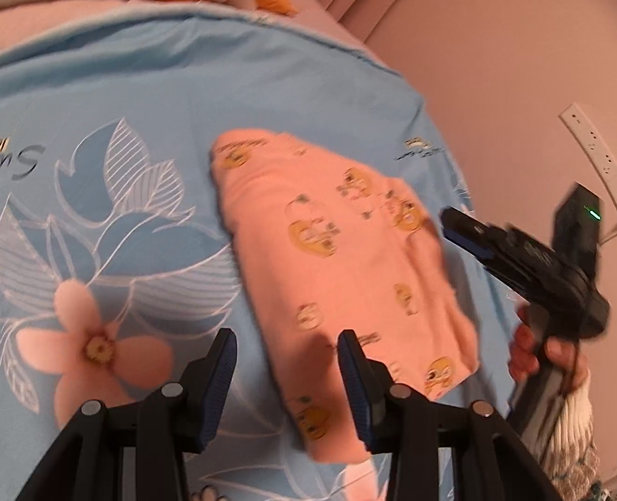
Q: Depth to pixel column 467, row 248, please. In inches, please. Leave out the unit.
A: 9.1
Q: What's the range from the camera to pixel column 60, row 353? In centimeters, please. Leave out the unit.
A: 9.0
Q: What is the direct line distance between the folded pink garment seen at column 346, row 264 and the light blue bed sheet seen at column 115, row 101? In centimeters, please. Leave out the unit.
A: 23.0
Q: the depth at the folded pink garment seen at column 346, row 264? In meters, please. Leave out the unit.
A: 0.176
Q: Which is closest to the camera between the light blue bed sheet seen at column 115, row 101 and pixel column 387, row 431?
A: pixel column 387, row 431
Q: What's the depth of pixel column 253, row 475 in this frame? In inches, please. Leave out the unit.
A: 4.3
